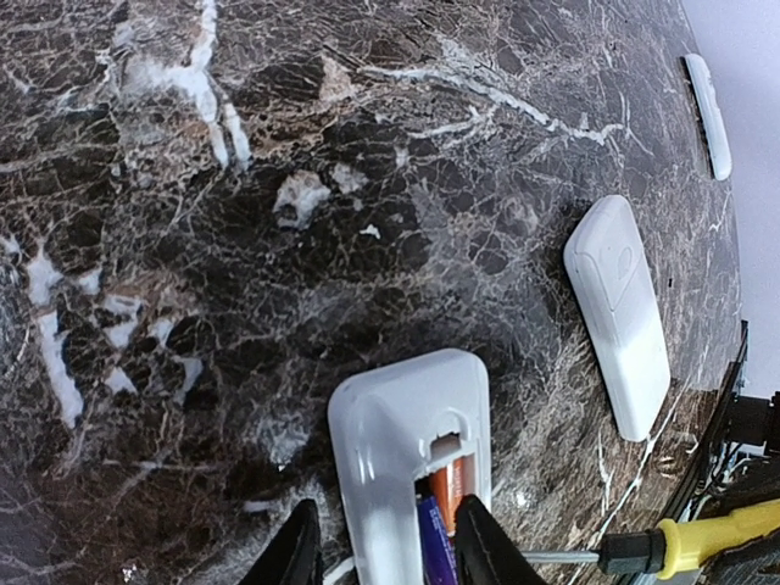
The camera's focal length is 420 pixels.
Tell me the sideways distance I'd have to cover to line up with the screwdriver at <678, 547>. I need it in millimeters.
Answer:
82 millimeters to the right
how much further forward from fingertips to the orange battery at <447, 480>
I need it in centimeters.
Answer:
1.5 centimeters
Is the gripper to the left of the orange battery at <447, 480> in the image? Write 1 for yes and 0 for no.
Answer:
1
